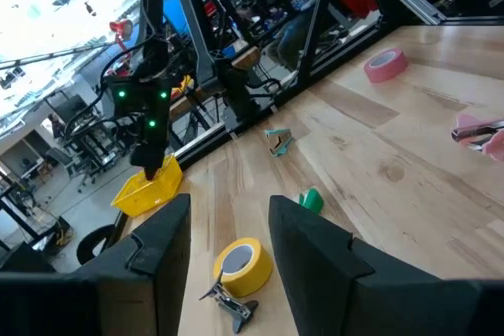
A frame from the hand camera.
Width across the yellow tape roll, please.
=> 5.6 centimetres
So how far away from us is the yellow tape roll in this picture?
=> 35.0 centimetres
